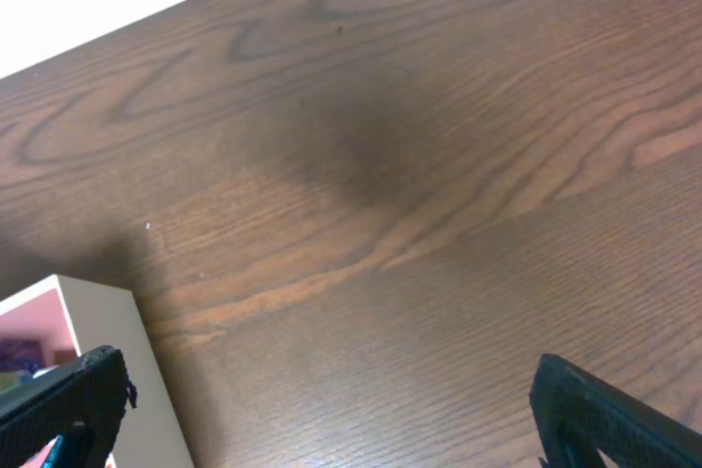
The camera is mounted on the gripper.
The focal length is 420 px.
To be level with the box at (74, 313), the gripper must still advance 160 mm.
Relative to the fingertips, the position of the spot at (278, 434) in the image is lower.
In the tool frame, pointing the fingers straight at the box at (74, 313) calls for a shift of 168 mm left and 95 mm down.
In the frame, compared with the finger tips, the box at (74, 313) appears higher.
